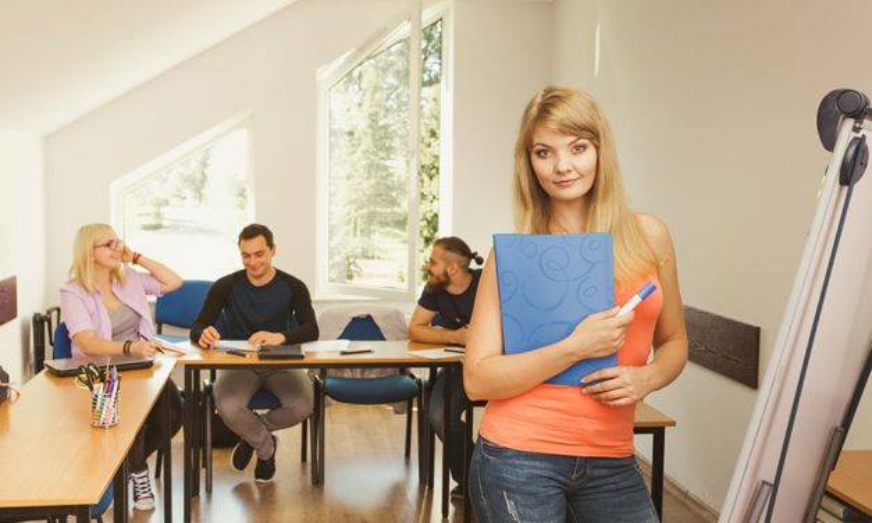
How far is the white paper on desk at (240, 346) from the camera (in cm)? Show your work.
Edges: (216, 344), (258, 347)
Actual size ≈ 19.3 cm
Size in pixels = sqrt((258 - 216)^2 + (347 - 344)^2) = 42 px
Focal length ≈ 990 px
Distance = focal length * actual size / size in pixels = 990 * 19.3 / 42 = 454.9 cm
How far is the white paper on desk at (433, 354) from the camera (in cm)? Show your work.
Edges: (411, 354), (458, 350)
Actual size ≈ 21.1 cm
Size in pixels = sqrt((458 - 411)^2 + (354 - 350)^2) = 47 px
Distance = focal length * actual size / size in pixels = 990 * 21.1 / 47 = 444.4 cm
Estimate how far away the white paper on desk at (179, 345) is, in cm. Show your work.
Edges: (155, 340), (199, 349)
Actual size ≈ 20.1 cm
Size in pixels = sqrt((199 - 155)^2 + (349 - 340)^2) = 45 px
Distance = focal length * actual size / size in pixels = 990 * 20.1 / 45 = 442.2 cm
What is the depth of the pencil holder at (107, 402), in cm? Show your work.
Edges: (106, 381), (104, 428)
Actual size ≈ 13.8 cm
Size in pixels = sqrt((106 - 104)^2 + (428 - 381)^2) = 47 px
Distance = focal length * actual size / size in pixels = 990 * 13.8 / 47 = 290.7 cm
